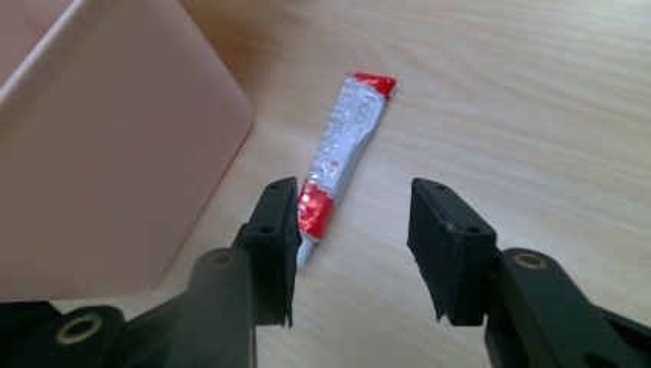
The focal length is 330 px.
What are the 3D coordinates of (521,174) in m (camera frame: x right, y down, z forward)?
(0.110, -0.005, 0.186)

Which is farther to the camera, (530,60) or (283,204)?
(530,60)

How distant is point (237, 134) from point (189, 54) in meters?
0.067

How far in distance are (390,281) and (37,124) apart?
0.168 metres

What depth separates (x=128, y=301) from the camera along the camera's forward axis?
0.210 metres

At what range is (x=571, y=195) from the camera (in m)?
0.177

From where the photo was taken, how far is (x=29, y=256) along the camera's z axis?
12.8 centimetres

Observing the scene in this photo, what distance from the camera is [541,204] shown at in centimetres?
17.9

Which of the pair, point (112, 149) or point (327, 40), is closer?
point (112, 149)

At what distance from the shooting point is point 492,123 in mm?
198

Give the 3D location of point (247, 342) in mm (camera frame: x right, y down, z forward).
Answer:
(-11, 24, 49)

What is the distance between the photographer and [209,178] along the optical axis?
0.210 meters

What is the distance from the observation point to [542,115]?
193mm

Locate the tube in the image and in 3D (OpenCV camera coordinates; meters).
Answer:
(346, 144), at (0.013, -0.023, 0.199)

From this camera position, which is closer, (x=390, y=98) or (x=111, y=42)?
(x=111, y=42)

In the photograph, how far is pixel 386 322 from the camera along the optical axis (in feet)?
0.583

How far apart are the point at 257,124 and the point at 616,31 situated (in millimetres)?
230

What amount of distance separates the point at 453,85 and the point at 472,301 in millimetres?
170
